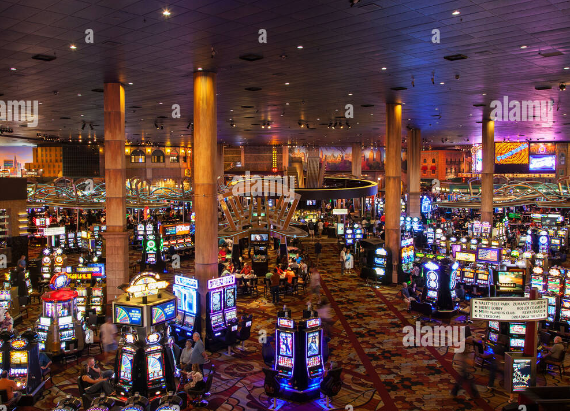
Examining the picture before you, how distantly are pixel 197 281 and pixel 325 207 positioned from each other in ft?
116

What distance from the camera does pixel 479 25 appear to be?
10080mm

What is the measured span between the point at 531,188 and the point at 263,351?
26.7 metres

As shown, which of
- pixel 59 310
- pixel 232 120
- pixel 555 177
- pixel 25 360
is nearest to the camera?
pixel 25 360

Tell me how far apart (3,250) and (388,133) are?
62.5ft

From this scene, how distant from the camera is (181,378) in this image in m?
9.62

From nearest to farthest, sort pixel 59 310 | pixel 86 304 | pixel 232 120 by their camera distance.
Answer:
pixel 59 310, pixel 86 304, pixel 232 120

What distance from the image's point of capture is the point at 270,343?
11.1m

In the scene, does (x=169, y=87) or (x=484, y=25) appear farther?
(x=169, y=87)

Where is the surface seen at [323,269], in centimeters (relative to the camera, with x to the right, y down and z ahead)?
(185, 310, 2351)

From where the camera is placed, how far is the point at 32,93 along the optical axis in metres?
17.4

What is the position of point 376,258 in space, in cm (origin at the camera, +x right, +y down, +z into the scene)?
(375, 220, 2023)

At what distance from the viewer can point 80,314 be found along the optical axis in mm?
12427

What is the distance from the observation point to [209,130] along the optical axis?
1379 cm

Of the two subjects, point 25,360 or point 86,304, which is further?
point 86,304

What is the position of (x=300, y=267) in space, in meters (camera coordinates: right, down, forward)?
(0.62, 2.51, 19.57)

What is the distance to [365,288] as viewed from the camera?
19.6m

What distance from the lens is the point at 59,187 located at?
97.3ft

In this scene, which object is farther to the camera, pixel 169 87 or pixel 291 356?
pixel 169 87

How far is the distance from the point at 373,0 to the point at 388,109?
12906mm

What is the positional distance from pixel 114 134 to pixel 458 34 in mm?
10085

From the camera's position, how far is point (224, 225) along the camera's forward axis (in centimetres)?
2619

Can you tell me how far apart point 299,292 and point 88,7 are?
12960 mm
